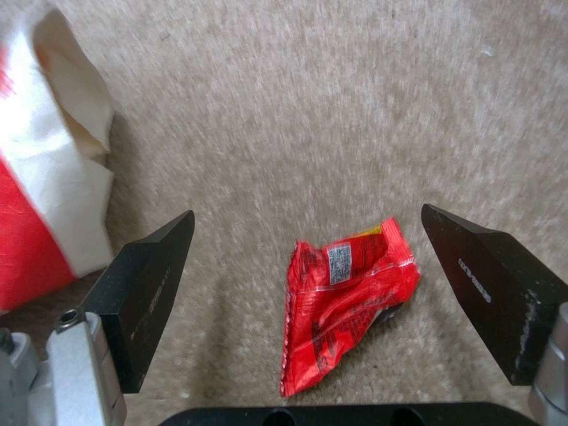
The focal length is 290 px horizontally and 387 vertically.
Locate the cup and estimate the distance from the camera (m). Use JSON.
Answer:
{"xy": [35, 178], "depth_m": 0.117}

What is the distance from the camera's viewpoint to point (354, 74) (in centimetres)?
21.8

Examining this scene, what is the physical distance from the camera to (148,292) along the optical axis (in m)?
0.09

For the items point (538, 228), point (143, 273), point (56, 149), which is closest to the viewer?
point (143, 273)

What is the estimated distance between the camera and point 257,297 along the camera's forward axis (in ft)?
0.49

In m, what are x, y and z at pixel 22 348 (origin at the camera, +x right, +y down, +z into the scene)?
(-0.062, 0.023, 0.067)

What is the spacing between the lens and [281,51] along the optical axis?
0.752 feet

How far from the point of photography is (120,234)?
0.16 m

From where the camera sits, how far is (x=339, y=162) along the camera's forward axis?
0.602 ft

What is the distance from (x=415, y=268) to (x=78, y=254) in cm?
16.1

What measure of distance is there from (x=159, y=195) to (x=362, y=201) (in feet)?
0.40

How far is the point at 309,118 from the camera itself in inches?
7.86

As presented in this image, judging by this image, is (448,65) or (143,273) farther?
(448,65)

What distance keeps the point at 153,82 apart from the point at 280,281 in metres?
0.15

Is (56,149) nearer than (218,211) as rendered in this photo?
Yes

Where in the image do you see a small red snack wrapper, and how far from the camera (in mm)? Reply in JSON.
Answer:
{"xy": [336, 295], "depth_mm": 135}

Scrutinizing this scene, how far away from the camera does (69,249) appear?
0.425 feet

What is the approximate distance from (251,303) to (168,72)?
0.16m

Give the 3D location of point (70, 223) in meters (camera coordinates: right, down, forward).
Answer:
(-0.096, 0.002, 0.127)
